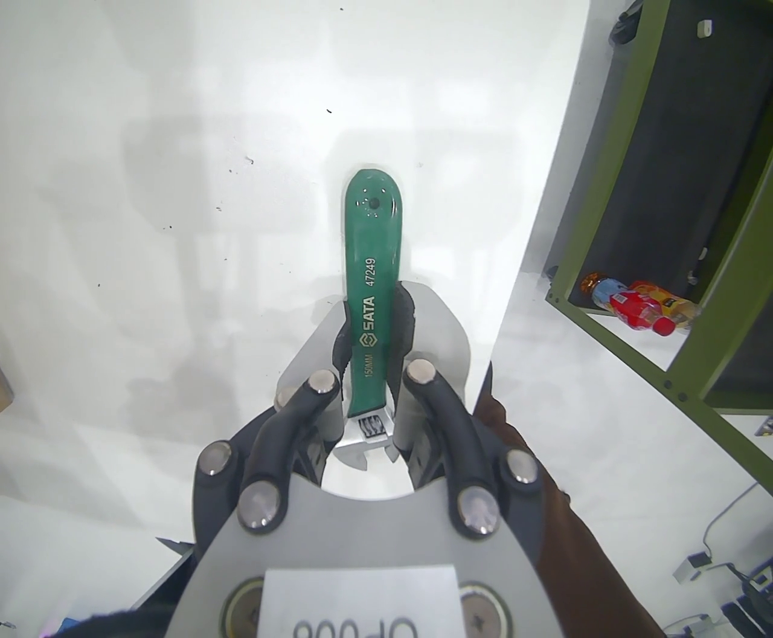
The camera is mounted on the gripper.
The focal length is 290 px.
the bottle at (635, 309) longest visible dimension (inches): 7.8
